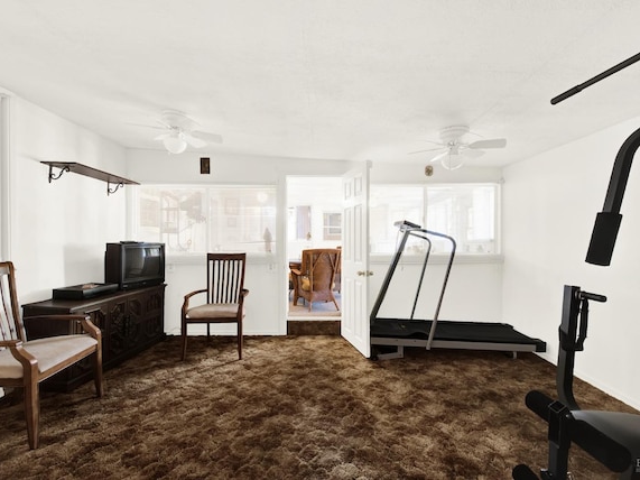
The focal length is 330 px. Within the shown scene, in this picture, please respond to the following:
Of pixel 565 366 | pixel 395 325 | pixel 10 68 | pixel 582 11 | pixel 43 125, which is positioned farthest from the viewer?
pixel 395 325

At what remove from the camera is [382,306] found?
4.61 m

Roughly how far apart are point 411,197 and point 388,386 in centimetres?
267

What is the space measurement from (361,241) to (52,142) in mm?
3201

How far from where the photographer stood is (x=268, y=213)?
4.48 metres

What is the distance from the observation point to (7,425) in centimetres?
224

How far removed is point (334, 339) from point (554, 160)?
10.6 ft

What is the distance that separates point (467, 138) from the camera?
11.0 ft

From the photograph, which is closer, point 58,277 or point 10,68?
point 10,68

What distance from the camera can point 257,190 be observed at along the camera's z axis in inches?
177

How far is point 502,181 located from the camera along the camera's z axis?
454 cm

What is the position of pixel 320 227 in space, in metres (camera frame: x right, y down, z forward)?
(0.00, -0.34, 8.73)

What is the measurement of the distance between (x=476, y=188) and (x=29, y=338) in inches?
204

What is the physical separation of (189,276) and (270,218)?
1318mm

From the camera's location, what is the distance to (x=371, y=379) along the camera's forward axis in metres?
3.05

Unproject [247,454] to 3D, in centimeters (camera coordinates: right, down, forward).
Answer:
(-43, 128, 197)

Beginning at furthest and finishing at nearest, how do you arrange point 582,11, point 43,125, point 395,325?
point 395,325 > point 43,125 > point 582,11

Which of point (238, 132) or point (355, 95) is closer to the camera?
point (355, 95)

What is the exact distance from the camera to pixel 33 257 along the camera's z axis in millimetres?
2883

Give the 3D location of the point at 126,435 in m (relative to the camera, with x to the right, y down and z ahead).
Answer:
(-1.26, 1.27, 2.14)

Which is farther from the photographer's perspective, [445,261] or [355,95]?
[445,261]

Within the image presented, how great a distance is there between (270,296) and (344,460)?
8.77ft

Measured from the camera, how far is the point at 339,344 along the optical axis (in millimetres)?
4037
